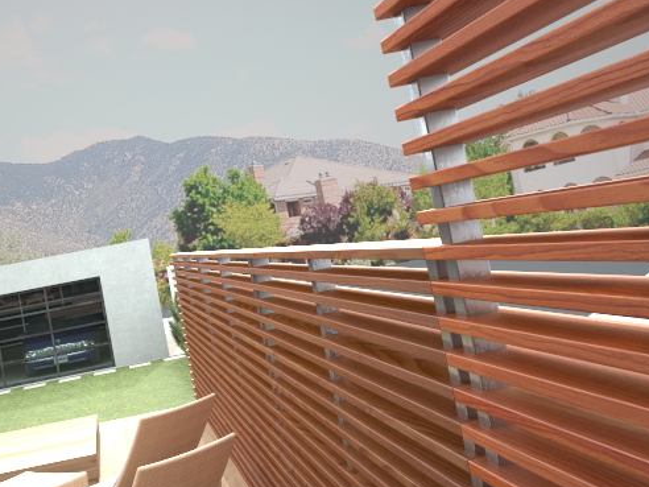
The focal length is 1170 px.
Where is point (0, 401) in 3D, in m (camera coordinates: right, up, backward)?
(-6.70, -3.29, -24.06)

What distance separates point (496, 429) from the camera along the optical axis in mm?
2781

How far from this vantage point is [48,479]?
29.5ft

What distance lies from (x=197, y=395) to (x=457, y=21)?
10.9 meters

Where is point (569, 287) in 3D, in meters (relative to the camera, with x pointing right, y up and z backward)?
(0.43, -0.07, -2.17)

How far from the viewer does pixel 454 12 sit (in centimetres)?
244

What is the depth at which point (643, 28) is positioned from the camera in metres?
1.84

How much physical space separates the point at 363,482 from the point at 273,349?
1.85 meters

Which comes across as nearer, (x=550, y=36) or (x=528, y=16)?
(x=550, y=36)

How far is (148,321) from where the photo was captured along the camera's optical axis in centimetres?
2720

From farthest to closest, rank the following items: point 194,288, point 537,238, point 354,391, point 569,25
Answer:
1. point 194,288
2. point 354,391
3. point 537,238
4. point 569,25

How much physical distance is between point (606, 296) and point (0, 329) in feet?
85.5

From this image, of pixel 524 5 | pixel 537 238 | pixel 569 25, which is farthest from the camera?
pixel 537 238

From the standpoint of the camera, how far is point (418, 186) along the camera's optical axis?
9.28ft

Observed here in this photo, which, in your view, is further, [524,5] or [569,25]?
[524,5]

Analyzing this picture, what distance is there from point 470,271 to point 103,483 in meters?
6.18

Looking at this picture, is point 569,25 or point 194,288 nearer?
point 569,25

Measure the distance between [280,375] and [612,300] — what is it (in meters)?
4.13

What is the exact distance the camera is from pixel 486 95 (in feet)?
8.53

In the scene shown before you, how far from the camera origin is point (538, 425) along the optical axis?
2.37m

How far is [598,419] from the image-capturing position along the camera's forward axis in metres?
2.29

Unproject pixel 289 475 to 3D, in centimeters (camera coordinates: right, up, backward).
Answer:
(-20, -122, -640)

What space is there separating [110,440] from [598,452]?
415 inches
